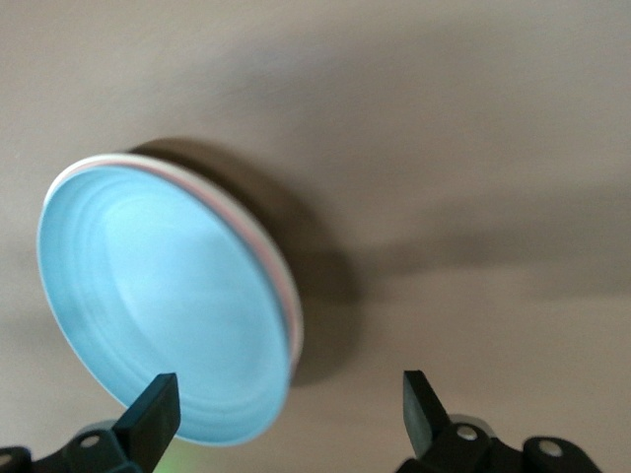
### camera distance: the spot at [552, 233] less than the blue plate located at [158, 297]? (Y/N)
Y.

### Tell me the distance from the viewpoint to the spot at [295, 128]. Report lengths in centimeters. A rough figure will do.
Approximately 20 centimeters.

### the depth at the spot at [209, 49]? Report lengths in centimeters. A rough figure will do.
Approximately 19 centimeters.

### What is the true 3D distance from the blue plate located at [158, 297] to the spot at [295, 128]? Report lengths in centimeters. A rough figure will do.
Approximately 16 centimeters.

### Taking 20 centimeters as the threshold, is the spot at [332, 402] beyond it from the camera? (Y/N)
Y.

